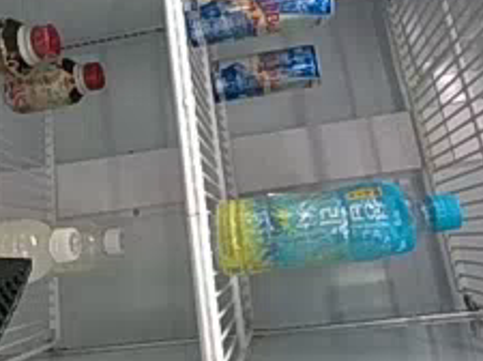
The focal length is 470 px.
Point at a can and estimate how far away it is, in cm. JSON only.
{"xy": [260, 74], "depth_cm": 55.7}
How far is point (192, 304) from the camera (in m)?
0.68
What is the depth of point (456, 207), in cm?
38.5
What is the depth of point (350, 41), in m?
0.73
